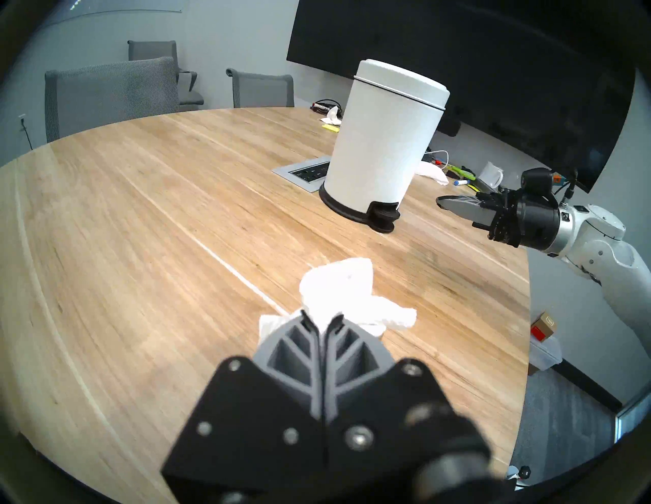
Given the spot at pixel <110, 111> and the spot at pixel <317, 233>, the farther one from the lens is the spot at pixel <110, 111>.
Given the spot at pixel <514, 305> and the spot at pixel <327, 164>, the farther one from the lens is the spot at pixel <327, 164>.
Given the spot at pixel <519, 255> and the spot at pixel <353, 208>, the farther one from the lens is the spot at pixel <519, 255>.
Measured point to point, the spot at pixel <353, 208> and the spot at pixel <327, 164> are 0.264 m apart.
The depth of the spot at pixel <255, 289> is 0.300 m.
Going straight from the spot at pixel <110, 111> to the spot at pixel <514, 305> covers 1.160 m.
